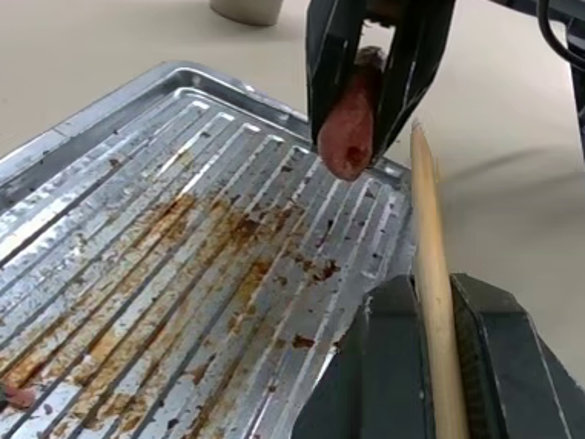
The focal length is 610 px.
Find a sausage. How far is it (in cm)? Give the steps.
Location: (349, 118)
Edges: (340, 176), (356, 56)
Size in the image = sqrt((356 - 340)**2 + (176 - 56)**2) = 121 px
Actual size ~ 3.9 cm
Distance = focal length * actual size / size in the image = 610 * 3.9 / 121 = 19.7 cm
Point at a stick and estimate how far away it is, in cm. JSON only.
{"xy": [436, 347], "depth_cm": 8.2}
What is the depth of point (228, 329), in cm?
19.3
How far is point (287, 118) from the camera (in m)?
0.300
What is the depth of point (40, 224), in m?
0.199
